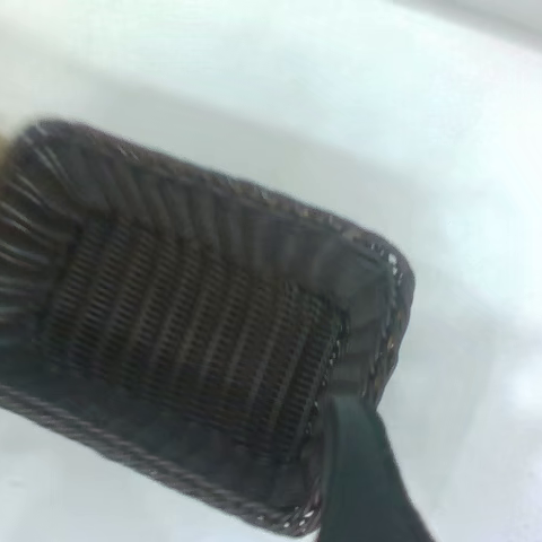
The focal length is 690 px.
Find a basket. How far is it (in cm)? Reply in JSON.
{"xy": [166, 317], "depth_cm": 53.2}
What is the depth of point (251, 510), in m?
0.409
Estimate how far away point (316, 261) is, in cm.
45.8
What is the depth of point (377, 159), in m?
0.526
